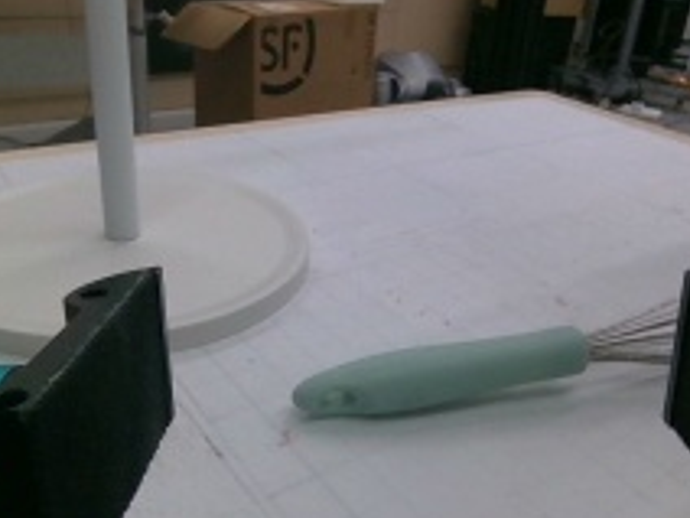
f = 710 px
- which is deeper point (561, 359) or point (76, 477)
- Point (561, 359)
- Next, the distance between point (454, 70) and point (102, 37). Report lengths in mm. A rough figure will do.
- 3403mm
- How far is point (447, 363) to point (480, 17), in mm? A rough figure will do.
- 3356mm
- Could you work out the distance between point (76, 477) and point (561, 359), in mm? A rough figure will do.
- 260mm
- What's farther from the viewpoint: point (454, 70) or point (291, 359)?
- Point (454, 70)
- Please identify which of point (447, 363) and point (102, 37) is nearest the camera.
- Point (447, 363)
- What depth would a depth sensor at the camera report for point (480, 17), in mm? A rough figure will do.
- 3375mm
